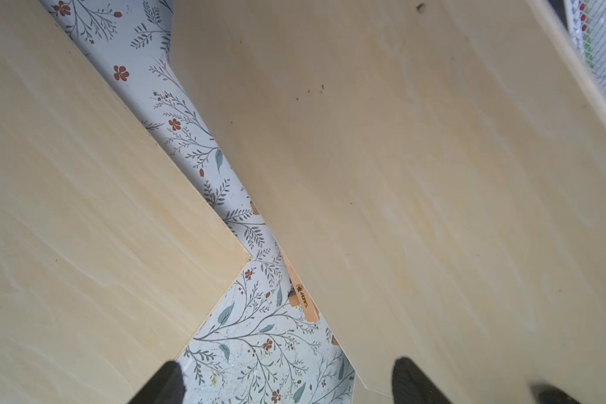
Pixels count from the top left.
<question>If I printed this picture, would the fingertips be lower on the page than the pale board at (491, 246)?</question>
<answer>Yes.</answer>
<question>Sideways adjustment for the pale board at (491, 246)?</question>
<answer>My estimate is 4.2 inches right.</answer>
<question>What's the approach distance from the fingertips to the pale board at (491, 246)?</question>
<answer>2.6 inches along the approach axis.</answer>
